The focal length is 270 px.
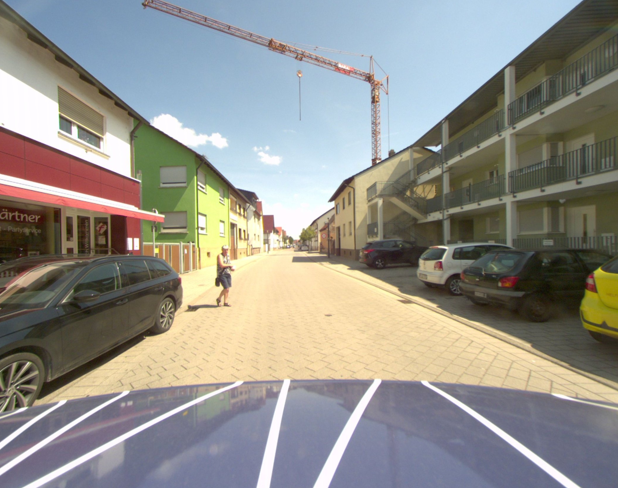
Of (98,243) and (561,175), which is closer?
(98,243)

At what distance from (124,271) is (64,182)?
185 inches

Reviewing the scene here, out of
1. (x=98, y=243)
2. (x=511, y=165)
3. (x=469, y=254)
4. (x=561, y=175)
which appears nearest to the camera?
(x=469, y=254)

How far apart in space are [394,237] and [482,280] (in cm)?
1445

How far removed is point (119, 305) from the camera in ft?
11.8

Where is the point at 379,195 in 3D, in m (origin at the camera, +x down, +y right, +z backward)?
(-4.08, 5.90, -23.49)

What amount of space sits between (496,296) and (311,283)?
7.41m

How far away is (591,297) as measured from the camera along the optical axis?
13.5ft

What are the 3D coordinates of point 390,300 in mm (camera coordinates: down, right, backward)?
(1776, 2523, -8678)

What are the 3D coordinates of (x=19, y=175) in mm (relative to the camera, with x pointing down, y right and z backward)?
(-1485, -6317, -5340)

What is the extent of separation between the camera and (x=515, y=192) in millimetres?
12735

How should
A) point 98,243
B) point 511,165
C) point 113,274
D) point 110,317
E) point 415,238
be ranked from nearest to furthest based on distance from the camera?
point 110,317 < point 113,274 < point 98,243 < point 511,165 < point 415,238

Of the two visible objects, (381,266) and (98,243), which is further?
(381,266)

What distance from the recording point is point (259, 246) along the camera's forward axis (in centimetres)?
4729

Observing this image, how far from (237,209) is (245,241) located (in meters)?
5.70

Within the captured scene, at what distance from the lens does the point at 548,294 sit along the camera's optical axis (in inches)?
208

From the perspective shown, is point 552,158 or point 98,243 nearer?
point 98,243

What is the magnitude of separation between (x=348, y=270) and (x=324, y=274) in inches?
115

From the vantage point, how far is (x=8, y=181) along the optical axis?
16.8 feet

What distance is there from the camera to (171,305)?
503cm

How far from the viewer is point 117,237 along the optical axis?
877cm

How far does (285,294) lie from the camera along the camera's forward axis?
9073mm

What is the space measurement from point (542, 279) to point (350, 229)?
802 inches
